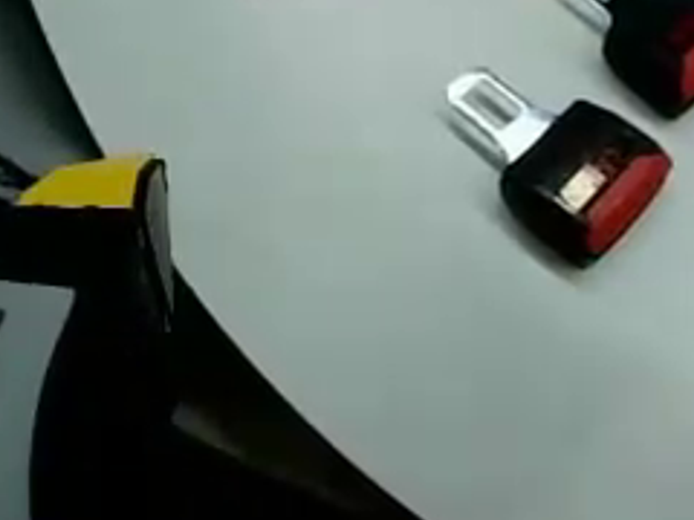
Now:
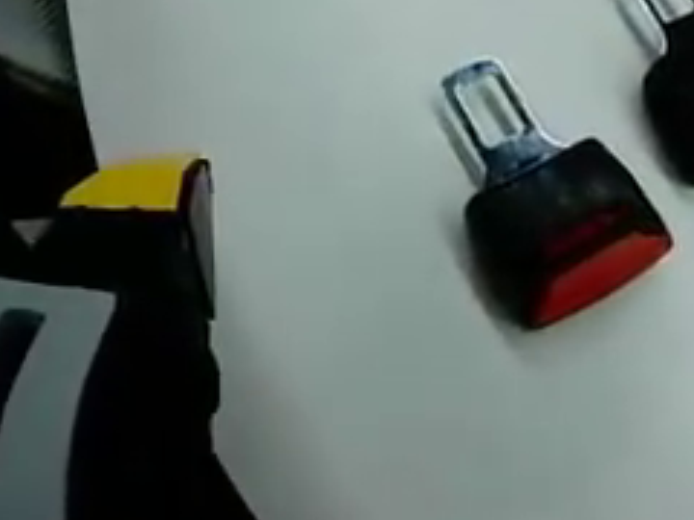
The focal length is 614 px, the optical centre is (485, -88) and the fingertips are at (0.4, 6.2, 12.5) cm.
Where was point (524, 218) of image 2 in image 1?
[550, 178]
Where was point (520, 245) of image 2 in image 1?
[555, 201]
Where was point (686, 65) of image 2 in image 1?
[631, 29]
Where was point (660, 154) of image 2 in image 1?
[635, 100]
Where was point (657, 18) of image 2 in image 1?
[597, 1]
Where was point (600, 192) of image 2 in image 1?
[606, 140]
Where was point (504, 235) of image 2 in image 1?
[538, 197]
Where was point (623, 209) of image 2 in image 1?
[628, 148]
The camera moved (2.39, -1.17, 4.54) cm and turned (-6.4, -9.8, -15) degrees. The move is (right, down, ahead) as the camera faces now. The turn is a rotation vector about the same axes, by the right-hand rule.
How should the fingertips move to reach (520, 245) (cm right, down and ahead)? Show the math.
In image 1: (555, 201)
Lens distortion: too large to triangulate
Estimated depth ≈ 14.9 cm
Right of the camera ≈ 1.0 cm
Down from the camera ≈ 9.1 cm
Offset = (right, down, depth) - fingertips = (1.0, 9.1, 14.9) - (0.4, 6.2, 12.5) = (0.6, 2.9, 2.4) cm
Would the fingertips close on that exact spot? no
